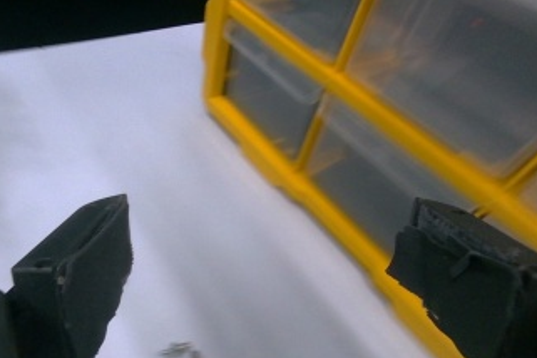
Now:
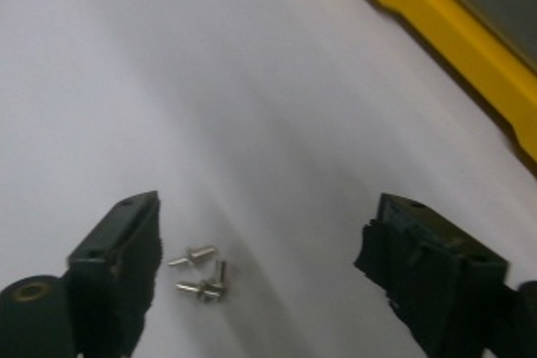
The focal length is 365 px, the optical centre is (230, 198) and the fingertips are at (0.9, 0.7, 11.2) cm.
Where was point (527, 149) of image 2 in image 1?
[376, 286]
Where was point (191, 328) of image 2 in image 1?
out of view
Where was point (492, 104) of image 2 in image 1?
[357, 257]
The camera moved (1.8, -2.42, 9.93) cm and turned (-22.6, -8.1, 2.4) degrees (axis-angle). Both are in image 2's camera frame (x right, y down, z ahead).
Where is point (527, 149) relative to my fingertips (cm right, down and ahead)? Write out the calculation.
Match in image 1: (376, 286)
Lens distortion: small
Corrected for the turn = (376, 286) rotated by (22.6, 8.1, -2.4) degrees = (439, 133)
Shift in x = 439 - 527 = -88 px
Pixels from centre = 439 - 230 = 209 px
Depth = (focal length · move right - pixels from centre · move ahead) / shift = (365 · 1.8 - 209 · 9.93) / (-88) = (657 - 2075.37) / (-88) = -1418.37 / (-88) = 16.1 cm
Right of the camera ≈ 13.3 cm
Down from the camera ≈ -2.2 cm
From the fingertips = (right, down, depth) - fingertips = (13.3, -2.2, 16.1) - (0.9, 0.7, 11.2) = (12.4, -2.9, 4.9) cm
Between the fingers? no
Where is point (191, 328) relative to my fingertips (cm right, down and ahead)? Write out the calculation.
Match in image 1: out of view, so can't triangulate
Estimated depth ≈ 14.3 cm
Right of the camera = (x - centre x) · depth / focal length = (191 - 230) · 14.3 / 365 = -1.5 cm
Down from the camera = (y - centre y) · depth / focal length = (328 - 198) · 14.3 / 365 = 5.1 cm
From the fingertips = (right, down, depth) - fingertips = (-1.5, 5.1, 14.3) - (0.9, 0.7, 11.2) = (-2.4, 4.4, 3.1) cm
Between the fingers? no
